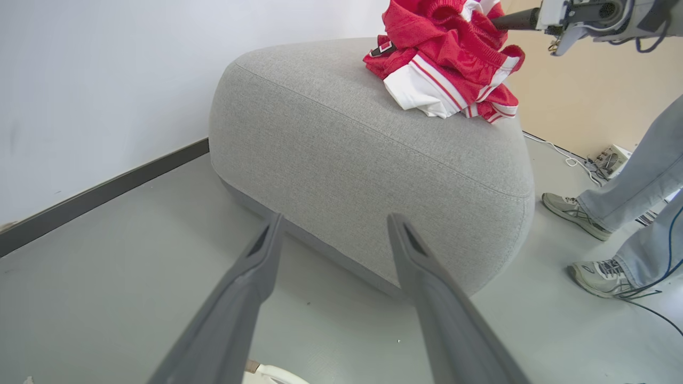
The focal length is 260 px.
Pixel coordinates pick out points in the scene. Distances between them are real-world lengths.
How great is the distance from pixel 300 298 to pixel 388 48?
42.8 centimetres

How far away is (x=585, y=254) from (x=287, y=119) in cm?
101.7

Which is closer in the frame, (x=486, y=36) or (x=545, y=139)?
(x=486, y=36)

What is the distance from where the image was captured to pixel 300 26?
77.1 centimetres

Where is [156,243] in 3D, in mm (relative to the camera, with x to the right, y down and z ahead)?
(-338, 109, 466)

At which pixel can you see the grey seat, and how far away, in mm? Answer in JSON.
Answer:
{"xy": [373, 155], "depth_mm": 331}

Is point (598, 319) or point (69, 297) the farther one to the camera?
point (598, 319)

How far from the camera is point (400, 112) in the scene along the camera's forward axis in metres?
0.344

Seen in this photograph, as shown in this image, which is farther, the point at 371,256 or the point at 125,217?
the point at 125,217

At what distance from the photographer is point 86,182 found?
1.492 ft

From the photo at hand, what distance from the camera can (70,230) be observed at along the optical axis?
1.447ft

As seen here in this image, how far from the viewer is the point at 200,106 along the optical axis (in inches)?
23.93

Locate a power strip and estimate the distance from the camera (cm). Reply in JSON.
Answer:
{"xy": [608, 157], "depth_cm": 146.2}

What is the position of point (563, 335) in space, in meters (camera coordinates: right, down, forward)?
(0.489, 0.336, 0.547)

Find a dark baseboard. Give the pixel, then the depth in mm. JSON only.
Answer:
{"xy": [107, 192], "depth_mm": 499}

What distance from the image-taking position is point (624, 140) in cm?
142.2

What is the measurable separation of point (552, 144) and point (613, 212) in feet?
3.090

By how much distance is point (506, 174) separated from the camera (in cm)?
31.4

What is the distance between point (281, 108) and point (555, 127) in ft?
6.002

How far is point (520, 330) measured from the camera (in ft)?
1.742
